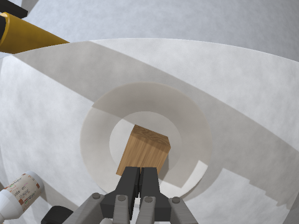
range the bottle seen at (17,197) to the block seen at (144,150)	0.26 m
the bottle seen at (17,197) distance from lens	0.19 m
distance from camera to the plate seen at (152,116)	0.24 m
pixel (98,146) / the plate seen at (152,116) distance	0.10 m
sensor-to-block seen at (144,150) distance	0.20 m
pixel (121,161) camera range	0.20 m
